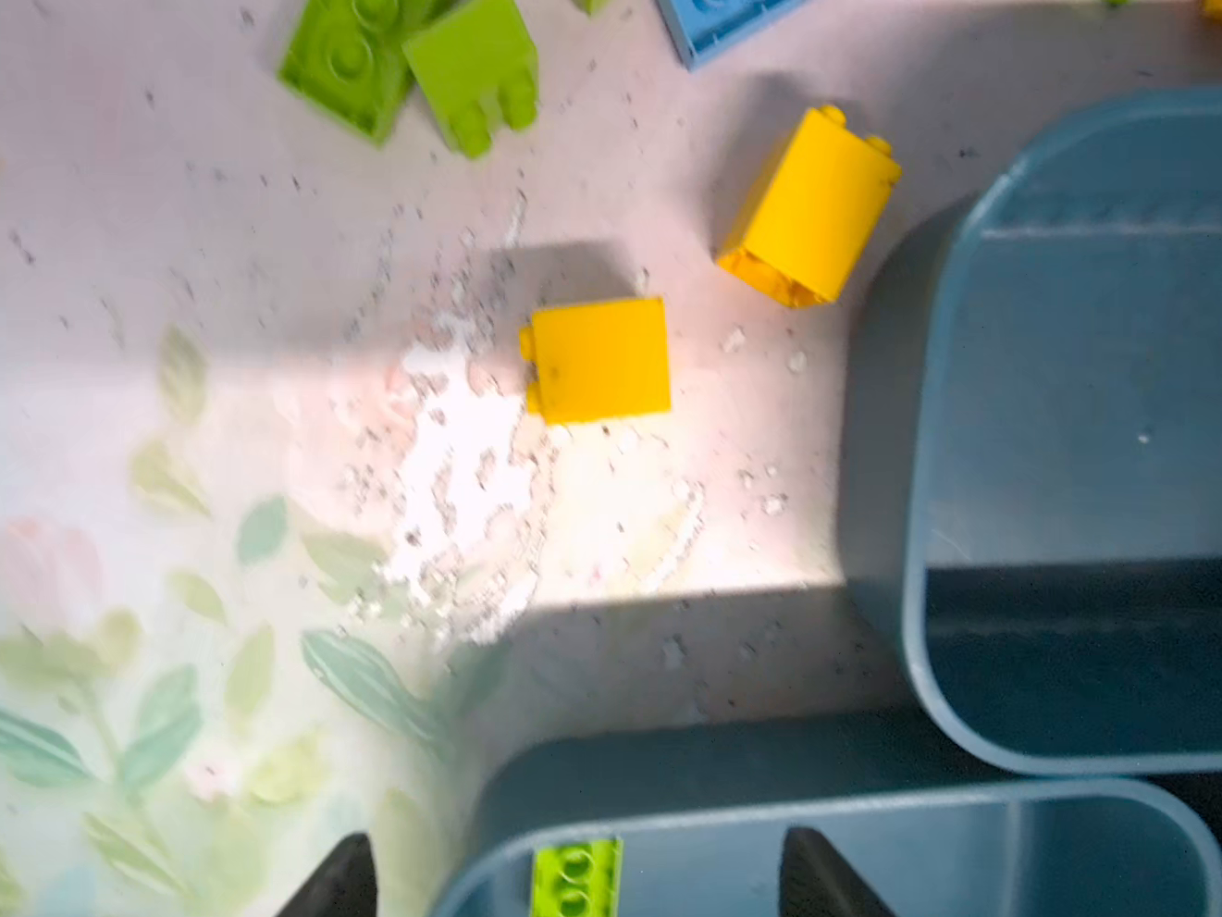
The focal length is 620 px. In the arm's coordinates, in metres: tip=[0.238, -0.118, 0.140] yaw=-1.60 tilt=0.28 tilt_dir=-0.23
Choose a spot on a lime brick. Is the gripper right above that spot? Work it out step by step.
Lime brick: at (573, 893)
Spot straight below the gripper: (548, 567)
Offset right in the picture: about 0.008 m
Offset up in the picture: about -0.112 m
Picture right, in the arm's axes = (cos(yaw), sin(yaw)) = (cos(-1.60), sin(-1.60)) = (-0.029, -1.000)
Picture up, in the arm's axes = (-sin(yaw), cos(yaw)) = (1.000, -0.029)
Move = offset right * picture right + offset up * picture up = 0.008 * (-0.029, -1.000) + (-0.112) * (1.000, -0.029) = (-0.112, -0.005) m
Goal = tip + move = (0.238, -0.118) + (-0.112, -0.005) = (0.126, -0.123) m
Length of the move = sqrt((-0.112)^2 + (-0.005)^2) = 0.112 m
Lined up (within 0.02 m)? 0.112 >= 0.02, so no
